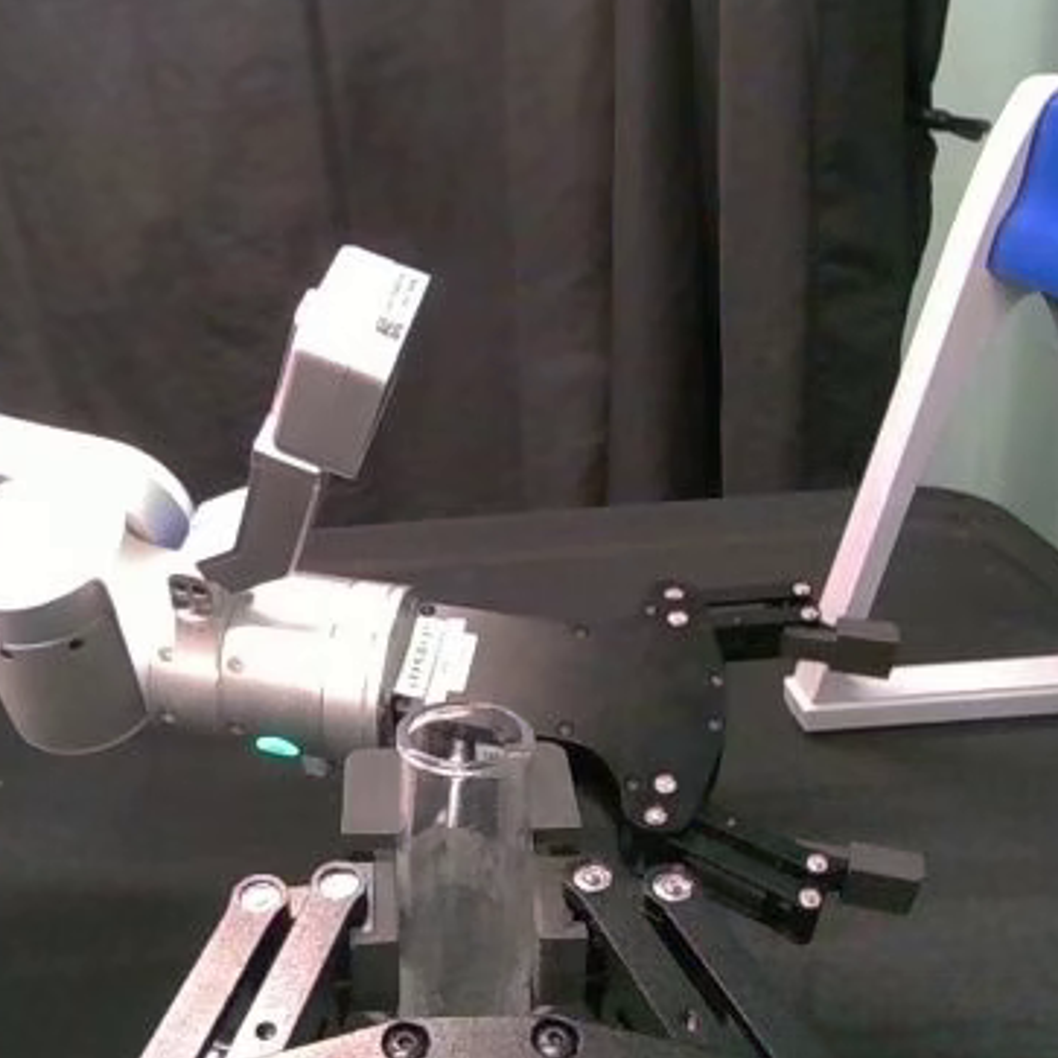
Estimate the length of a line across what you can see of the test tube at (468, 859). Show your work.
Physical size ≈ 1.7 cm
Edges: (397, 859), (531, 859)
Size in pixels = 531 − 397 = 134 px
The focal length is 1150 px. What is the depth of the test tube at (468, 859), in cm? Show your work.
Depth = focal length × physical size ÷ size in pixels = 1150 × 1.7 ÷ 134 = 14.6 cm
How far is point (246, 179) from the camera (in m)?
1.19
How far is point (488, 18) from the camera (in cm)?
109.3
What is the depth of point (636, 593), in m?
0.63
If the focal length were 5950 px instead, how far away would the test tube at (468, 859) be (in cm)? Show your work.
Depth = focal length × physical size ÷ size in pixels = 5950 × 1.7 ÷ 134 = 75.5 cm
